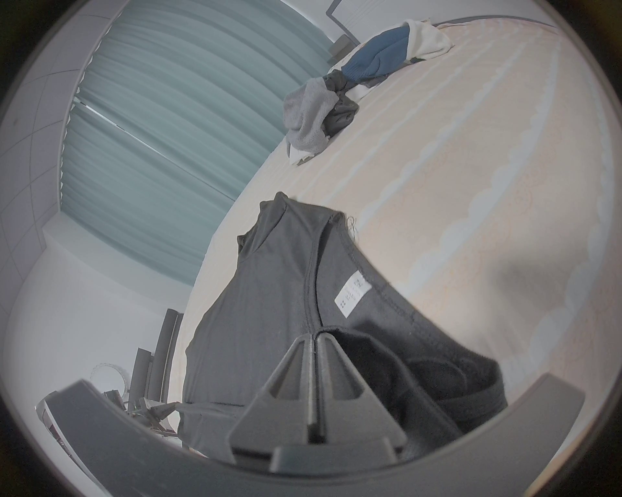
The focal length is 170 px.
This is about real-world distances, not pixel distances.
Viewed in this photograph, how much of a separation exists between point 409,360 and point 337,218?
14.0 centimetres

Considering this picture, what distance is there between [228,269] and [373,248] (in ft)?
1.332

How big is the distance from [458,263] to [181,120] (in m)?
1.945

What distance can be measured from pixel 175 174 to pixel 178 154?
0.713 feet

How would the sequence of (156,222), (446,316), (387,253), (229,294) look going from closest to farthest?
1. (446,316)
2. (387,253)
3. (229,294)
4. (156,222)

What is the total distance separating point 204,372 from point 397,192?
437 mm

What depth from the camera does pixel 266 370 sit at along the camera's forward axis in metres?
0.146

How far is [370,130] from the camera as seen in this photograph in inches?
8.74

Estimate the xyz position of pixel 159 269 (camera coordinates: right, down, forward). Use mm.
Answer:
(-2133, 287, 1857)

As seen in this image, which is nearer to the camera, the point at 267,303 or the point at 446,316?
the point at 446,316

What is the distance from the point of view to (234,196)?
160.1 centimetres

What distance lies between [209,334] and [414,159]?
1.513 feet

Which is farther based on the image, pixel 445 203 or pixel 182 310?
pixel 182 310

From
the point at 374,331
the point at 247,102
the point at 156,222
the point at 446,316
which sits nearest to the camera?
the point at 446,316

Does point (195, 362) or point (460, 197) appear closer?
point (460, 197)

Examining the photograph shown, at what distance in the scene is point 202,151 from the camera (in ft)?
4.152

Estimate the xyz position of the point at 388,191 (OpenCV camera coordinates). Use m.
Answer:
(0.074, -0.055, 0.146)

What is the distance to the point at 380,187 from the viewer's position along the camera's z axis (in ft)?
0.509

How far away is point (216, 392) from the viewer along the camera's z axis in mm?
191

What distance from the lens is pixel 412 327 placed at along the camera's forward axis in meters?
0.082

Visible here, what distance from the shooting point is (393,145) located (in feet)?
0.551

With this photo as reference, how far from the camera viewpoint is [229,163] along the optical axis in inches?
54.90

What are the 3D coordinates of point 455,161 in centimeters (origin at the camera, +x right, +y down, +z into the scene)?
(11.9, -7.1, 10.1)
